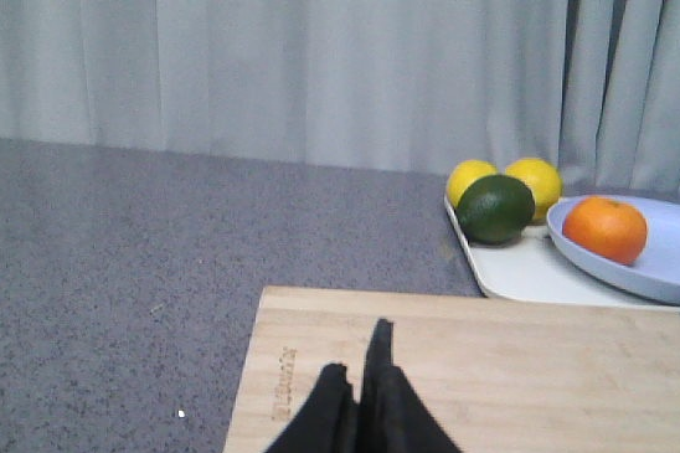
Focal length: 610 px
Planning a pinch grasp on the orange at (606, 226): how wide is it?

roughly 7.1 cm

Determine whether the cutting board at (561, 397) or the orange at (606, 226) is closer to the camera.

Should be the cutting board.

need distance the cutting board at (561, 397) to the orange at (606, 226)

Close to 23.6 cm.

